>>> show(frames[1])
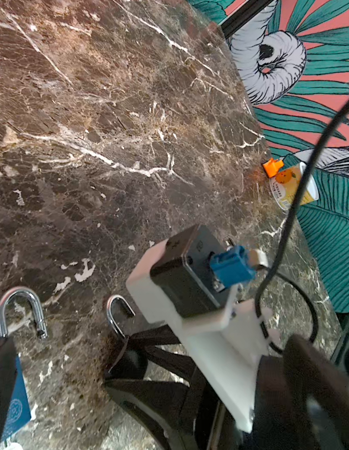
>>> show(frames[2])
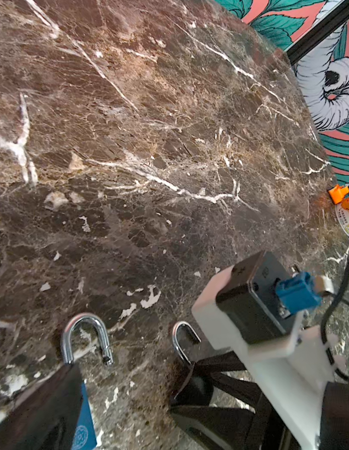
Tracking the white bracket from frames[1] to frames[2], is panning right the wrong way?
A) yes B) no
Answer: B
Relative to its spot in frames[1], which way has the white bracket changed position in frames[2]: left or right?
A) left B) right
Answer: B
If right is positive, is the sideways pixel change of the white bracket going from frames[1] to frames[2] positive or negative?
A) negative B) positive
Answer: B
